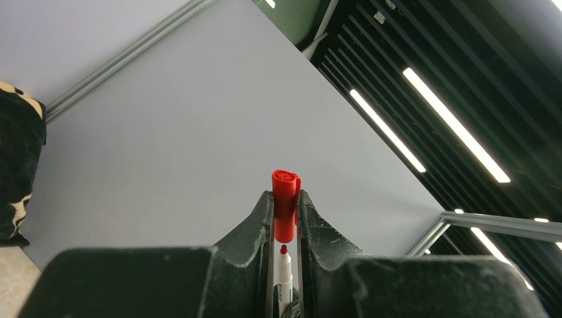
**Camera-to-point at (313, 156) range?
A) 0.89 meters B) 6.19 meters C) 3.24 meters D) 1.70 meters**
A

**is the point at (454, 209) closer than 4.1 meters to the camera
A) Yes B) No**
A

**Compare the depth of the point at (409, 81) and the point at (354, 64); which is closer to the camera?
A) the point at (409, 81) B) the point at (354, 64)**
A

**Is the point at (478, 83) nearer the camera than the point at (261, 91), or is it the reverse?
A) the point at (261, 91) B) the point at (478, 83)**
A

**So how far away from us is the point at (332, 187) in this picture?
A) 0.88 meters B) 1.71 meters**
A

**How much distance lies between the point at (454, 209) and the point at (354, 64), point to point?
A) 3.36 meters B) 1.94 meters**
B

